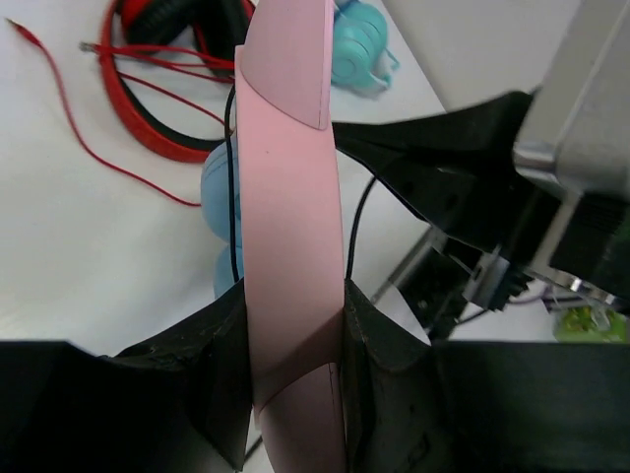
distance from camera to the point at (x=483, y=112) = 5.3 inches
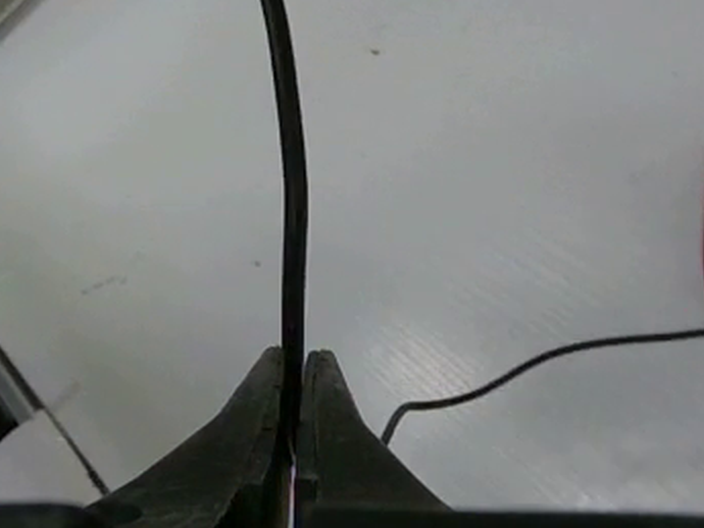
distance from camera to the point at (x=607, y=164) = 13.7 inches
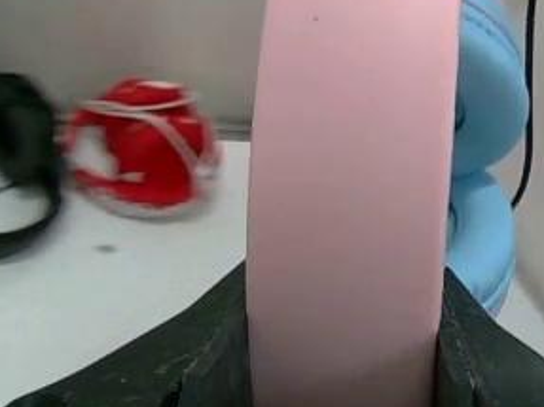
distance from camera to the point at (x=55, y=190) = 26.1 inches
